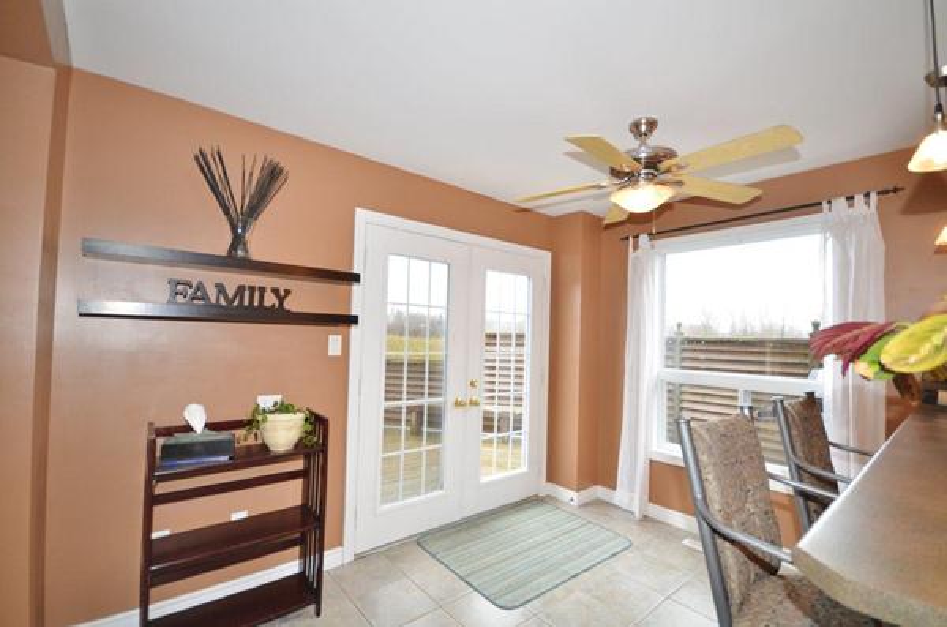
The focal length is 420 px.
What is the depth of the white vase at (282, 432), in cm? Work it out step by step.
Opposite edges: (259, 432), (304, 432)
Real span ≈ 22.6 cm
Span in the image = 304 − 259 = 45 px
Depth = focal length × real span ÷ span in the image = 420 × 22.6 ÷ 45 = 210.9 cm
